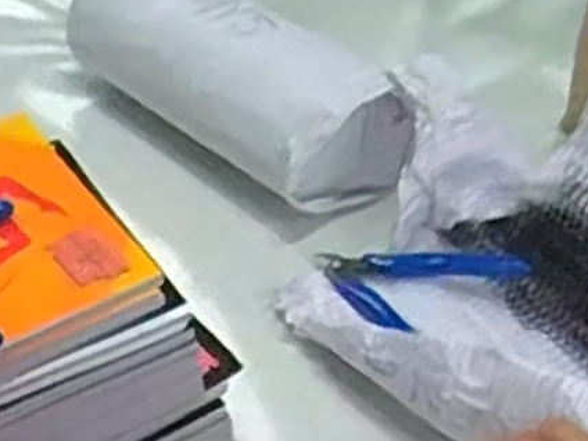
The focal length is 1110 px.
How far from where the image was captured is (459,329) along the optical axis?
0.616m

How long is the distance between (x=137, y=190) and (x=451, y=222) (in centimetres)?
21.6

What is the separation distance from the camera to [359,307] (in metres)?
0.627

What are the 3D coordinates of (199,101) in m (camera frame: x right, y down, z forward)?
(-0.058, -0.073, 0.677)

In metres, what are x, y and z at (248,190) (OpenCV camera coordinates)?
(-0.028, -0.019, 0.691)

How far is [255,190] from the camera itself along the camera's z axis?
0.687 m

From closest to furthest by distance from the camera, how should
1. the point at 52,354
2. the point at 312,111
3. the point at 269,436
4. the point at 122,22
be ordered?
the point at 52,354, the point at 269,436, the point at 312,111, the point at 122,22

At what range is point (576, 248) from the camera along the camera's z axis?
2.154 ft

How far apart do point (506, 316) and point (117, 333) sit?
24.8 cm

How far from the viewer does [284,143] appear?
0.646 meters

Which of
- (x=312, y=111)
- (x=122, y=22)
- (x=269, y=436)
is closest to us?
(x=269, y=436)

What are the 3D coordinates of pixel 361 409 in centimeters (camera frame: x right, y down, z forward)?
(3.4, 9.7, 57.4)

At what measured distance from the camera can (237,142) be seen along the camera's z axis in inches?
26.15

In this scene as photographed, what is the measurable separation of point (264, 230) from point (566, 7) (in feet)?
1.313

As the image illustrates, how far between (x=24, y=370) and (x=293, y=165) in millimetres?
251

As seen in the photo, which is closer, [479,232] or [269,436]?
[269,436]

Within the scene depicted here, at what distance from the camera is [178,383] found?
49.0 cm

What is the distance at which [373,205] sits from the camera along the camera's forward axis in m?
0.689

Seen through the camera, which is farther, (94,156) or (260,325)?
(94,156)

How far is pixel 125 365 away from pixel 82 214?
0.072 m

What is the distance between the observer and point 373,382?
1.839 feet

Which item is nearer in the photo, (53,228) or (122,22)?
(53,228)

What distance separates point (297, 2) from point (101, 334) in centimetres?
56.2
